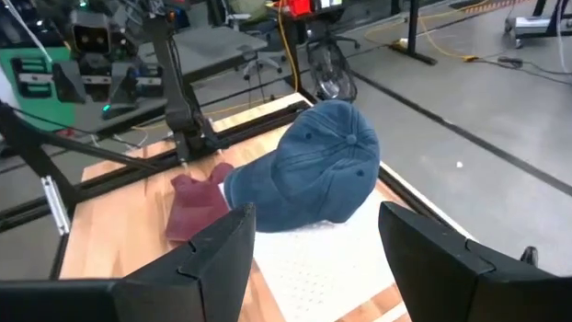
Prompt: In the actual world, the spot at [256, 167] is how far from the spot at [154, 119]? Reply in plain English.
Response: About 803 mm apart.

Prompt: The spot at [332, 234] or the spot at [154, 119]: which one is farther away from the camera? Reply in plain English.
Response: It would be the spot at [154, 119].

Prompt: How far back is the spot at [200, 92] relative to the spot at [376, 144], as seen by the camera? Reply in plain English.
Response: It's 3050 mm farther away.

Prompt: What's the camera depth reading for the spot at [422, 125]? Reply in plain English.
Response: Depth: 2284 mm.

Prompt: Range to the spot at [256, 167]? Reply in plain English.
Response: Close to 496 mm.

Prompt: Give the 3D distance separating the spot at [463, 272] and the spot at [332, 234]. Reply in plain English.
Response: ~378 mm

